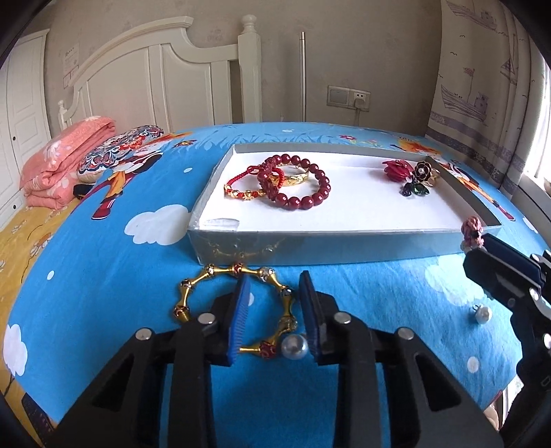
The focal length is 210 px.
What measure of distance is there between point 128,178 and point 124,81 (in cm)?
91.0

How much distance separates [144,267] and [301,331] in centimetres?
12.2

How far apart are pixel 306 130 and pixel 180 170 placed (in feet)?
0.904

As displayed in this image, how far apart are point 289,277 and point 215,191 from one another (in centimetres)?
9.9

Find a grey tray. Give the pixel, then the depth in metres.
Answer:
[344, 246], 0.127 metres

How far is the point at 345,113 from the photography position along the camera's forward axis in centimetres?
72.6

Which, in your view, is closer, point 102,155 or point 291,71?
point 102,155

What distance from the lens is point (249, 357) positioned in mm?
94

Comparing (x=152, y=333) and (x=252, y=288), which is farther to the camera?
(x=252, y=288)

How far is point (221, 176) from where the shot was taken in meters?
0.200

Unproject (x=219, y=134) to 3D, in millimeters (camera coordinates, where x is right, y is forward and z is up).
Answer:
(-111, 391, 187)

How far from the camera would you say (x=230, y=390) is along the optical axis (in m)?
0.079

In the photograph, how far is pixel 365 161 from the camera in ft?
0.842

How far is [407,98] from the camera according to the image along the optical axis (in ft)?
2.039

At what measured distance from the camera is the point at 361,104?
2.259 feet

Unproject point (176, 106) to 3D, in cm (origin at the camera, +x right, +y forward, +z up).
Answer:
(-42.8, 74.9, 52.7)

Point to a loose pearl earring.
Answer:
[481, 314]

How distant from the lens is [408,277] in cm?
12.8

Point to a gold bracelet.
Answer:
(220, 276)
